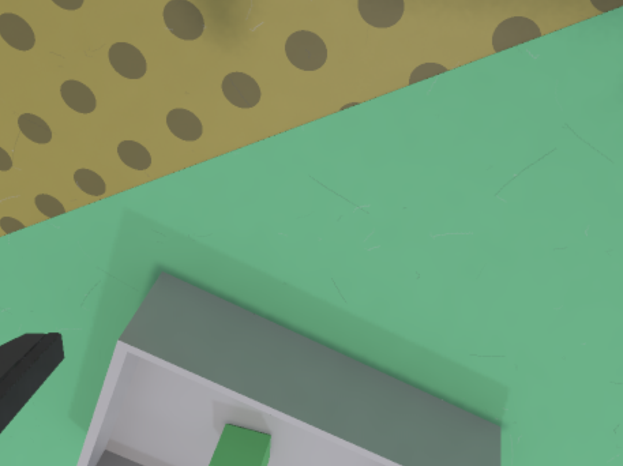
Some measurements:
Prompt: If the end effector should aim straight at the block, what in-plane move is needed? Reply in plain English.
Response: 2.1 inches to the left and 5.4 inches down, then it's aligned.

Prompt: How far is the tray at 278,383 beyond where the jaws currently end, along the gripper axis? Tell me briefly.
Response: About 3.8 inches.

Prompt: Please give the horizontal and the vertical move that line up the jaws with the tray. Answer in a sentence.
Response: Translate 1.1 inches to the left and 2.9 inches down.

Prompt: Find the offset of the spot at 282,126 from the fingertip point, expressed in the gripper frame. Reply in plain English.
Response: 0.8 inches to the left, 0.9 inches up and 3.3 inches forward in the hand's frame.

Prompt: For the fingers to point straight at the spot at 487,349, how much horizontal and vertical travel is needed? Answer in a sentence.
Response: Slide 1.9 inches to the right and 2.5 inches down.

